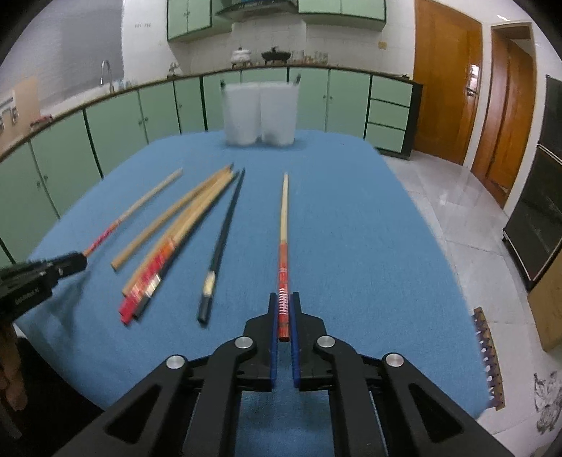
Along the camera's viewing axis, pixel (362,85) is 1.565 m out.
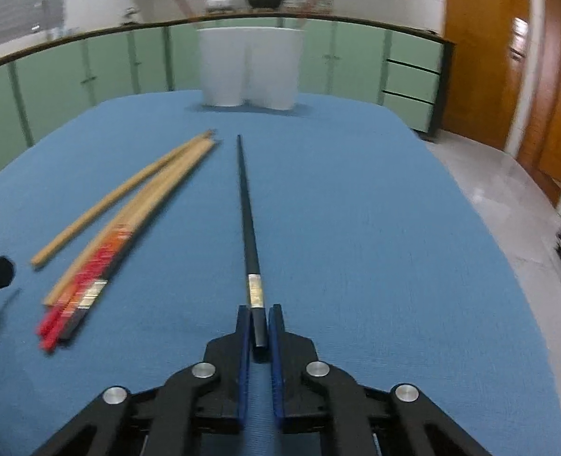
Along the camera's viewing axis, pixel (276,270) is 0.155 m out.
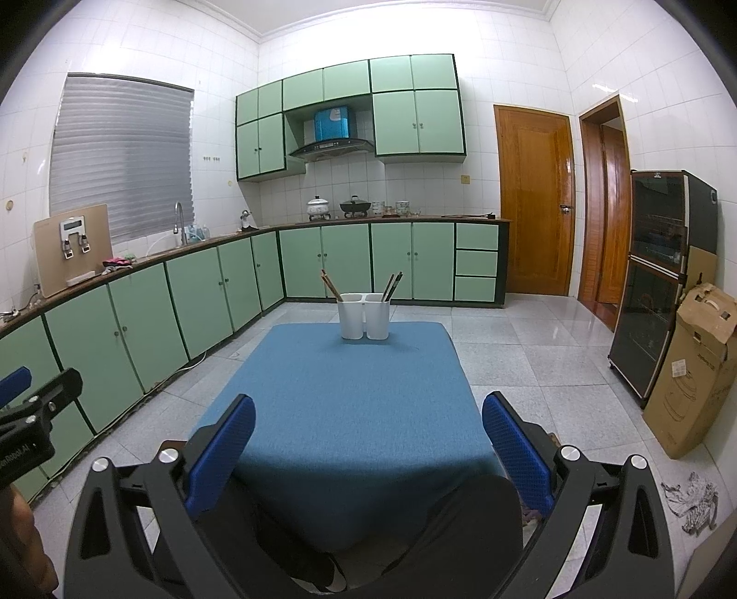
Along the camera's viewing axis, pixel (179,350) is 1.563 m out.
